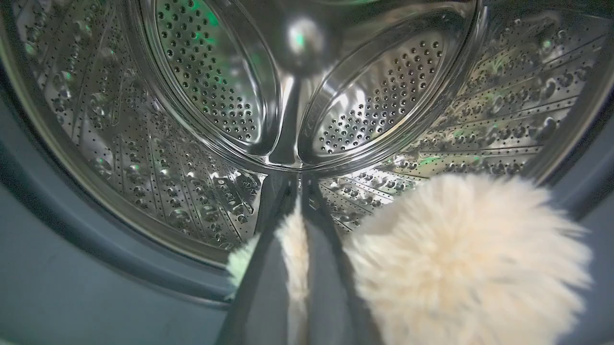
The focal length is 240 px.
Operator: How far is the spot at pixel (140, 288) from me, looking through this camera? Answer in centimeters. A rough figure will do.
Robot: Roughly 15cm.
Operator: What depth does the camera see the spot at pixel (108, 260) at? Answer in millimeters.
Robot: Close to 143mm.
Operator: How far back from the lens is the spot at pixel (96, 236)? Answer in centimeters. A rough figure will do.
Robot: It's about 14cm away.
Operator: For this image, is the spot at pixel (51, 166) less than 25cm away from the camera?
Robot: yes
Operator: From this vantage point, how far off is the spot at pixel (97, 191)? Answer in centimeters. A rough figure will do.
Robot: About 15cm.
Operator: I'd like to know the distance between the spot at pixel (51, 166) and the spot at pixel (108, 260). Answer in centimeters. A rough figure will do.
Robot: Around 7cm.
